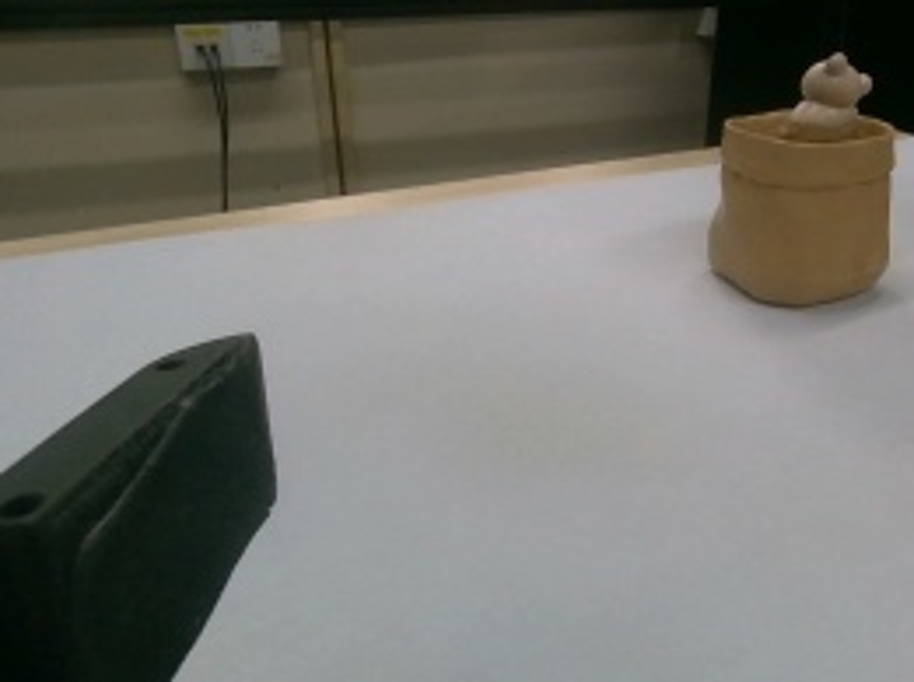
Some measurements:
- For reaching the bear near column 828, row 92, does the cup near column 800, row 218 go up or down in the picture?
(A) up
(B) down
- (A)
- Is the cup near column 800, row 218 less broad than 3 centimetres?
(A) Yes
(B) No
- (B)
